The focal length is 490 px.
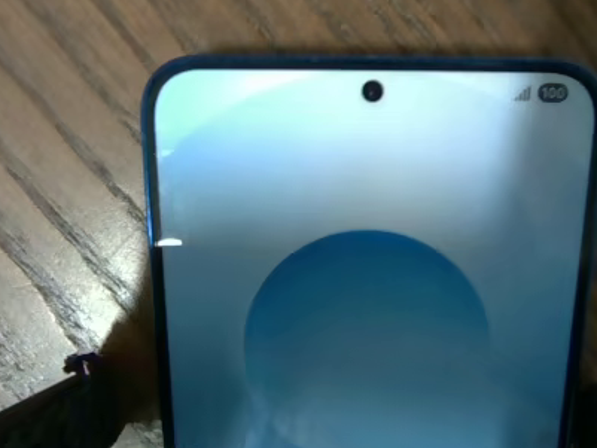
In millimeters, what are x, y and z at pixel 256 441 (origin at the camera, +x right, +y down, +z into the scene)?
(-8, 42, 93)

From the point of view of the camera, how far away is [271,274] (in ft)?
0.291

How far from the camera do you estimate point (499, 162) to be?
8.2 centimetres

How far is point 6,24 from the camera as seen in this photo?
8.8 centimetres

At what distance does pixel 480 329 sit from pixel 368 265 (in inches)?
0.95

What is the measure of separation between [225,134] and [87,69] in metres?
0.027

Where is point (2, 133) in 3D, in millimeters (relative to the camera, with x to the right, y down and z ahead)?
(-53, -16, 92)

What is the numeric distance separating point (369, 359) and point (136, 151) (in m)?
0.057

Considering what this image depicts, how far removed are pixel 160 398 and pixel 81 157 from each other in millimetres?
48

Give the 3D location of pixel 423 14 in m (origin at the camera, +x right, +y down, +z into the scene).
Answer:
(0.021, -0.036, 0.081)

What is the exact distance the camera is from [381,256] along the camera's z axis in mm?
86

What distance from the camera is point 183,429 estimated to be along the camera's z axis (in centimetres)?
9.6

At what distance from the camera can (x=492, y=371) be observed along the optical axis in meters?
0.087

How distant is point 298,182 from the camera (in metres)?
0.085

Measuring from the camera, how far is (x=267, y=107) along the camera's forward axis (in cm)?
8.4

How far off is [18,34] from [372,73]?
61 mm

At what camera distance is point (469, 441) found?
90 mm
